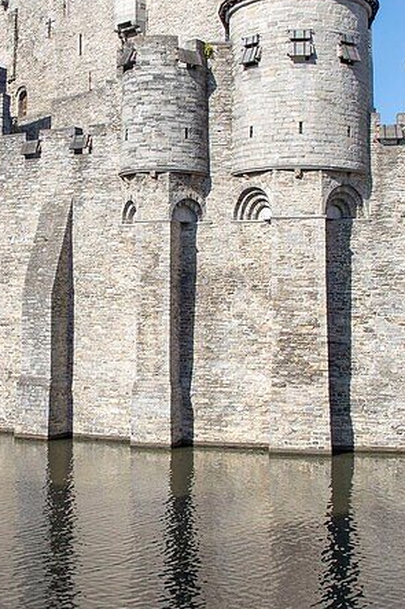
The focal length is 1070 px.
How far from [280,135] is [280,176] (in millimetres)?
970

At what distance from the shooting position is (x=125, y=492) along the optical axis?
20841mm

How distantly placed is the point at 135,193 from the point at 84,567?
1296 cm

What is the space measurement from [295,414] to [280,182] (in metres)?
5.31

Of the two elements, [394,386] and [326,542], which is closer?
[326,542]

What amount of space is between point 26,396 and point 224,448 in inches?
219

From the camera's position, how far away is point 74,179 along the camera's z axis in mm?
29050

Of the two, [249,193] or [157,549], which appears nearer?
[157,549]

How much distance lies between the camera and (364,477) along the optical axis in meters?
22.5

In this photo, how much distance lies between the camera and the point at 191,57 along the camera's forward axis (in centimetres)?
2642

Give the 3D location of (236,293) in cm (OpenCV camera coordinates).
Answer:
(83, -30, 2677)

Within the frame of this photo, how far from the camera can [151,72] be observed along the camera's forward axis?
26.2 metres

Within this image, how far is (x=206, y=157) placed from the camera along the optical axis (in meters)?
26.8

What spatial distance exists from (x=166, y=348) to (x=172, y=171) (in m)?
4.34

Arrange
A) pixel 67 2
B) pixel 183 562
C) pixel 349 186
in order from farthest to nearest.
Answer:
pixel 67 2 > pixel 349 186 > pixel 183 562

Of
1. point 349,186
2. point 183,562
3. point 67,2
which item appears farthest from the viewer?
point 67,2

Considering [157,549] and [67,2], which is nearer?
[157,549]

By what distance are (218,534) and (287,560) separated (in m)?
1.78

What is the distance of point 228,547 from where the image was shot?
16.7m

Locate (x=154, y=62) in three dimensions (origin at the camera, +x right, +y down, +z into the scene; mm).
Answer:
(-1176, -6038, 26256)

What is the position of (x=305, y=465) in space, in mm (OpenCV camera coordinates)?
(2177, 3401, 23997)

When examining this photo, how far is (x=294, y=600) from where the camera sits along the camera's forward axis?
14302mm

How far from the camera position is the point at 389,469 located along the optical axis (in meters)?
23.5
